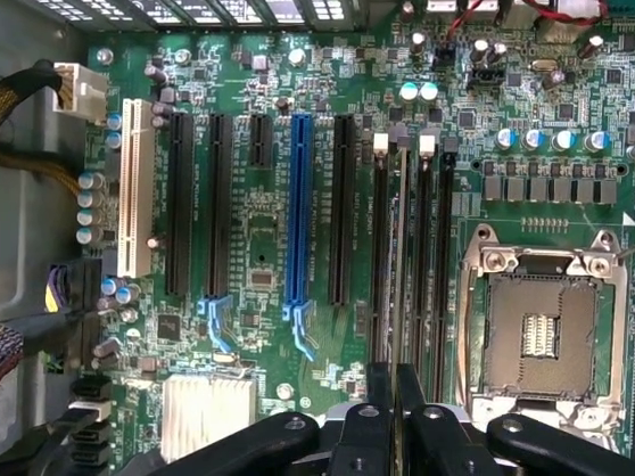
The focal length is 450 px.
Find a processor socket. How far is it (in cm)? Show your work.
Pixel: (544, 322)
Edge pixels: (481, 332), (624, 339)
Size in pixels = sqrt((624 - 481)**2 + (339 - 332)**2) = 143 px
True size ~ 6.6 cm
Depth = focal length * true size / size in pixels = 450 * 6.6 / 143 = 20.8 cm
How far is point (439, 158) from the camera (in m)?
0.21
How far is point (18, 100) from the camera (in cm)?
16.7
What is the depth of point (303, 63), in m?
0.22
